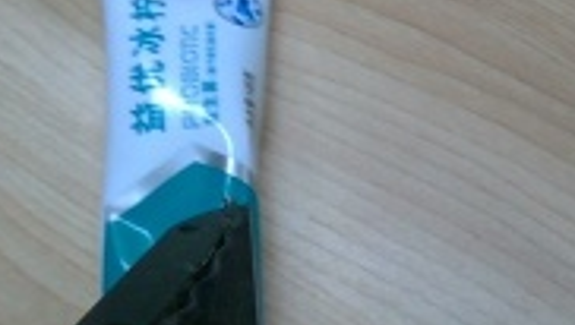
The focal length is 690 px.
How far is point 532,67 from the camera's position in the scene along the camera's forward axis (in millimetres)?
181

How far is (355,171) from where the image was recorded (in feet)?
0.577

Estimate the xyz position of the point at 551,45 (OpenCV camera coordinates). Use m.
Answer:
(0.073, -0.033, 0.183)

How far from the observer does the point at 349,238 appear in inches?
6.66

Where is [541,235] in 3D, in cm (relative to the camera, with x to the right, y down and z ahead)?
(6.3, 1.8, 16.3)

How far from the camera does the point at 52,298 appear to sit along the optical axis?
172mm

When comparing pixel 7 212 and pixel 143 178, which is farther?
pixel 7 212

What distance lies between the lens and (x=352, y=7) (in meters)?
0.194

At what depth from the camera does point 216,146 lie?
0.530ft

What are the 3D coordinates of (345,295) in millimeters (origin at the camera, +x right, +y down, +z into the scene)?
(14, 32, 164)

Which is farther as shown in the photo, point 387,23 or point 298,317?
point 387,23

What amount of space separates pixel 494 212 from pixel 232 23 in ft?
0.265

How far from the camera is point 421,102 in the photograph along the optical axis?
0.181 m

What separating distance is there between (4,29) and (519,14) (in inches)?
5.51

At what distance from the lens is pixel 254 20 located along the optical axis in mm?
182

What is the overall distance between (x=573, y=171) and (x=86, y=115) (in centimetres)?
12.7

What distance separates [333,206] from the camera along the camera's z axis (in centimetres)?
17.3

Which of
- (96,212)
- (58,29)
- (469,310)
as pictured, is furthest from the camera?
(58,29)

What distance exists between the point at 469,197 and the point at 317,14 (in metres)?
0.067

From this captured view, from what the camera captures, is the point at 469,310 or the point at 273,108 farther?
the point at 273,108

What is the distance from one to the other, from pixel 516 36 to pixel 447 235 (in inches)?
2.42

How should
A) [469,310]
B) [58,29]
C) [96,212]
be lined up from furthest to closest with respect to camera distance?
[58,29], [96,212], [469,310]

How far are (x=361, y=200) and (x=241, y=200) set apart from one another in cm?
3.2
